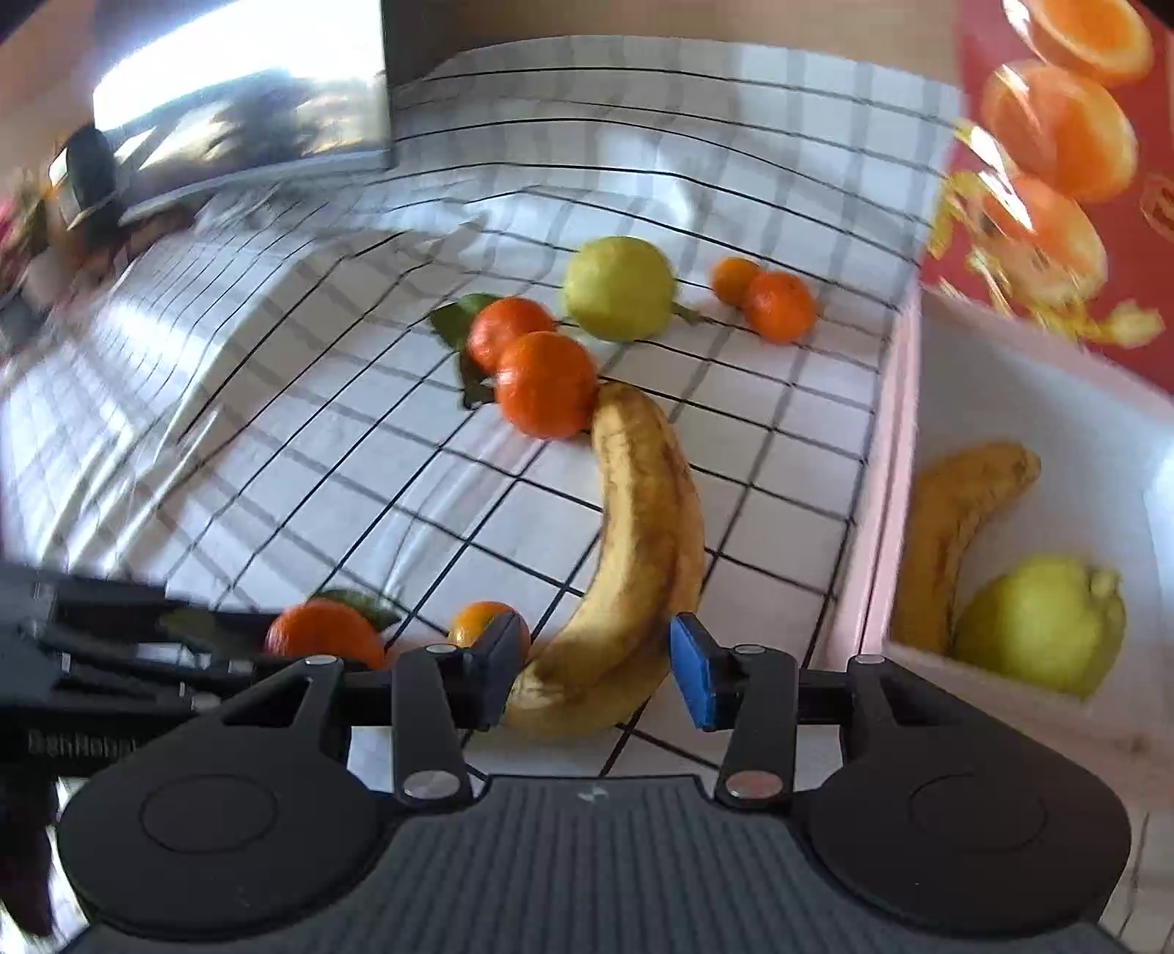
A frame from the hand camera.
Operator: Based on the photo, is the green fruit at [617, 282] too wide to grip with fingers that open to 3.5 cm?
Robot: Yes.
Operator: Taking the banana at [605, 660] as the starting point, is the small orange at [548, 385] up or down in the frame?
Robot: up
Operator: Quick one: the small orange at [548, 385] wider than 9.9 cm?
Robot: No.
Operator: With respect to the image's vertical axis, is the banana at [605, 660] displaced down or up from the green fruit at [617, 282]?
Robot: down
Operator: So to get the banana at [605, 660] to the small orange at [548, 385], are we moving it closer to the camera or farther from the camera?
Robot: farther
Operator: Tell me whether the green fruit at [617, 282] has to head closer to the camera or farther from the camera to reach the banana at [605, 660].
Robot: closer
